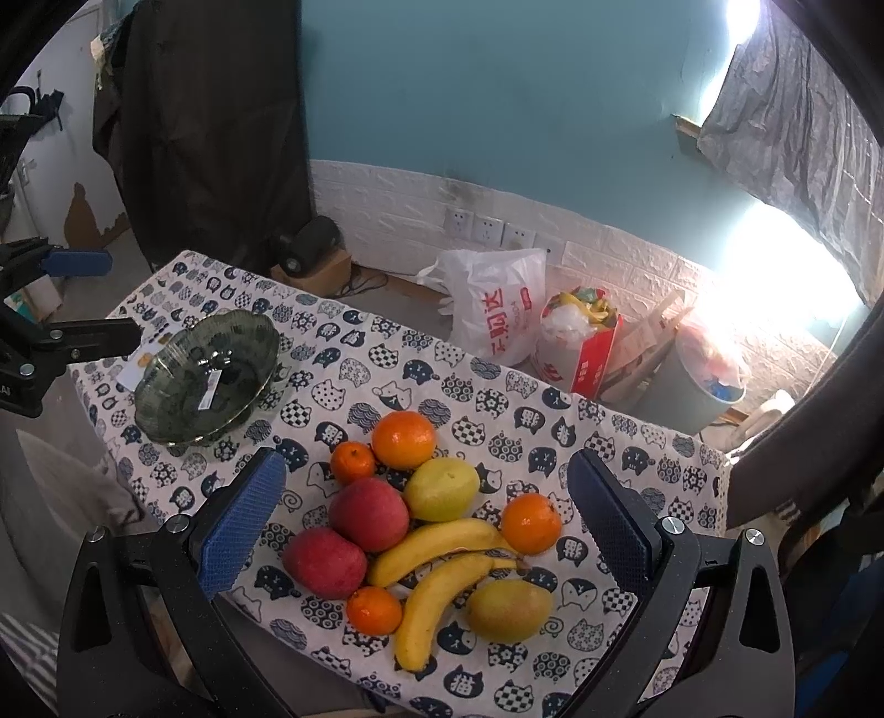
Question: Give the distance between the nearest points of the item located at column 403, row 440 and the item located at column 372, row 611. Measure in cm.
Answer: 12.5

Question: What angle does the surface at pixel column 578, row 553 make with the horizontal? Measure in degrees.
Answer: 0

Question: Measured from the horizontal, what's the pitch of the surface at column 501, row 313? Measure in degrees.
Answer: 59

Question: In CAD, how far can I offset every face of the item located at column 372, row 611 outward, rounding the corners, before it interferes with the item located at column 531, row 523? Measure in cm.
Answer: 12.0

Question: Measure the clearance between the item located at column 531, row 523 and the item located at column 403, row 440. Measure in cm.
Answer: 9.3

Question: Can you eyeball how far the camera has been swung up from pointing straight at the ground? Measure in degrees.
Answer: 39

